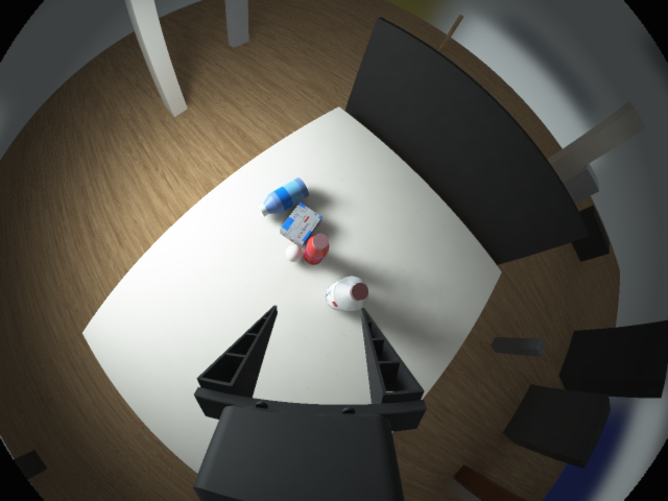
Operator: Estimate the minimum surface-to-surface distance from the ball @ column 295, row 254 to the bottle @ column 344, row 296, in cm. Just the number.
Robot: 9
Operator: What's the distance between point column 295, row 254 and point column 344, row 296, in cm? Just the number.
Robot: 16
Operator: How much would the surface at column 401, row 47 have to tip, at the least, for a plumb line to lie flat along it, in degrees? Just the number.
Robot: 0
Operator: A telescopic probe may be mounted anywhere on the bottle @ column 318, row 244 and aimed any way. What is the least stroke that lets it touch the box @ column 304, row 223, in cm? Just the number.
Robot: 1
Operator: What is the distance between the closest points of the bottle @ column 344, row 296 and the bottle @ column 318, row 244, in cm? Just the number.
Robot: 6
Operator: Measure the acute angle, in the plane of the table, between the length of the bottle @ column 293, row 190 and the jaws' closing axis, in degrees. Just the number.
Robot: 38
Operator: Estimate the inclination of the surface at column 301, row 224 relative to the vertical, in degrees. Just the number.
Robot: 90
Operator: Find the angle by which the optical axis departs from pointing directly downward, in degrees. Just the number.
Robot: 18
